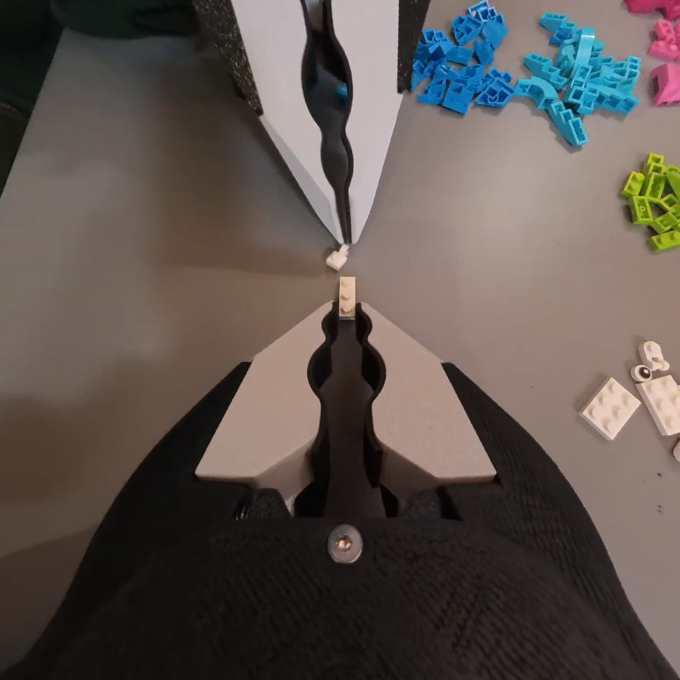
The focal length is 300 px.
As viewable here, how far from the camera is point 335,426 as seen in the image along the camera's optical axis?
14.1 cm

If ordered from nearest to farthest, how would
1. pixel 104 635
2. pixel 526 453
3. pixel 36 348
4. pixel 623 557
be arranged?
1. pixel 104 635
2. pixel 526 453
3. pixel 623 557
4. pixel 36 348

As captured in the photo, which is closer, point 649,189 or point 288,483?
point 288,483

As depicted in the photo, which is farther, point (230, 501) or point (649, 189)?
point (649, 189)

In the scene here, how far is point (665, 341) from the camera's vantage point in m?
0.148

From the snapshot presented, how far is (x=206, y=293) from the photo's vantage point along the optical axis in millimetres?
159

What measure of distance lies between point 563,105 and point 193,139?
0.235 metres

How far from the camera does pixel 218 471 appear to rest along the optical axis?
0.067 metres

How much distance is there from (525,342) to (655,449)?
7.1cm

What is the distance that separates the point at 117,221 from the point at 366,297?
145 millimetres

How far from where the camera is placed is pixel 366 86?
0.119m

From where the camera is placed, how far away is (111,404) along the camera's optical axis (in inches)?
5.71

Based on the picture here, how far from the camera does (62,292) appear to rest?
160 millimetres

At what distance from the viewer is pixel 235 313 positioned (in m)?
0.156

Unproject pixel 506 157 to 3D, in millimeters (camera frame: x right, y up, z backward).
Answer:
(100, 110, -179)

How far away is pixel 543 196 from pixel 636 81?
0.098 meters

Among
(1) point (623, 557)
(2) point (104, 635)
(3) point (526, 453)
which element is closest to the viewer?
(2) point (104, 635)

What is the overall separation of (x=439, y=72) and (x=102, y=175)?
0.215m

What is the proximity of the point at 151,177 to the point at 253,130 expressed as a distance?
67 millimetres

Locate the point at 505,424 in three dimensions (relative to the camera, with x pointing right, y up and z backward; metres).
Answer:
(0.041, -0.021, -0.075)

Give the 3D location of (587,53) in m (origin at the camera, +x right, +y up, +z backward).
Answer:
(0.159, 0.184, -0.187)

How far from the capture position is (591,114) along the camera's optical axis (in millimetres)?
186

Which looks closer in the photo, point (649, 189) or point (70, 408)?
point (70, 408)
